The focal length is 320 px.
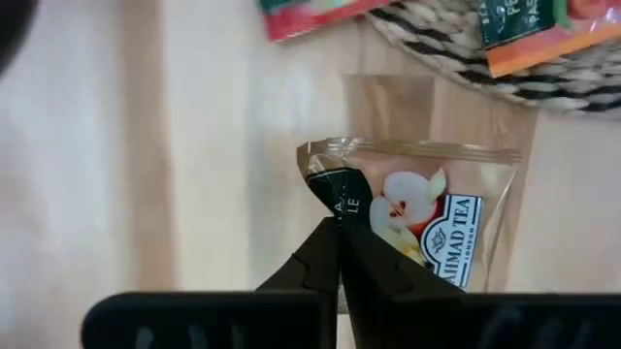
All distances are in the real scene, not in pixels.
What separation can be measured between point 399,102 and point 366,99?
0.015 metres

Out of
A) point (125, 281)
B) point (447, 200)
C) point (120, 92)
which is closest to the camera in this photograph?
point (447, 200)

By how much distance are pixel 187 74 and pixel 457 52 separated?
0.409 feet

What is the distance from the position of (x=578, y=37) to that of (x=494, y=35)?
2.9cm

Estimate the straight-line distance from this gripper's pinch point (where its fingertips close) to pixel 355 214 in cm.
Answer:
0.8

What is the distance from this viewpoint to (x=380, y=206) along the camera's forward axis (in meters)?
0.113

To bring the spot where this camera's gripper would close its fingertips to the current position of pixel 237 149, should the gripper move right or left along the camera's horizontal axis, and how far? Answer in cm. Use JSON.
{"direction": "left", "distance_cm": 4.8}

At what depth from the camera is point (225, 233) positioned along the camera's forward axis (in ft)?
0.560

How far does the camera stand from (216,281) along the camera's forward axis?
0.178 metres

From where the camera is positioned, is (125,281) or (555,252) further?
(125,281)

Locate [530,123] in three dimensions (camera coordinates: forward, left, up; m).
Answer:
(0.132, -0.093, 0.023)

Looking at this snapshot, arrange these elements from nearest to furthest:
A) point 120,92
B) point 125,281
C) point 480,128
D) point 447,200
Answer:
point 447,200, point 480,128, point 120,92, point 125,281

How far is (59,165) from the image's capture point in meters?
0.181

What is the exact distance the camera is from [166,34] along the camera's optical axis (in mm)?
153

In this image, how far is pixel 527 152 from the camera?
0.444 feet

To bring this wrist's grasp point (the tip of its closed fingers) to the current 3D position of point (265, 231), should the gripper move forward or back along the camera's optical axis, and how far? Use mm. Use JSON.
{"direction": "forward", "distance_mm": 57}

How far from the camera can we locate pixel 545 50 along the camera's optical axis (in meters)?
0.119

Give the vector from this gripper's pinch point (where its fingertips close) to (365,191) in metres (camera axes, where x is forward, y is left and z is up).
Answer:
(0.003, -0.009, 0.014)

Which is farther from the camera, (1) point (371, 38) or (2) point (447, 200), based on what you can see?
(1) point (371, 38)

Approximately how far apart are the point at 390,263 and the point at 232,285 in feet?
0.429

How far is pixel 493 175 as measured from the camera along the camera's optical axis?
0.383 ft

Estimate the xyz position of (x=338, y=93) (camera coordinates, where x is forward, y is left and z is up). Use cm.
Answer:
(14.5, -1.2, 3.9)

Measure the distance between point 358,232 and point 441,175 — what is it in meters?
0.044

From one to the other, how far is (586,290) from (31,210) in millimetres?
305

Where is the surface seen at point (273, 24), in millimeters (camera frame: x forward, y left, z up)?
(135, 17, 66)

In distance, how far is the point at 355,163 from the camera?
112mm

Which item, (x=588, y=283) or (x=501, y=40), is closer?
(x=501, y=40)
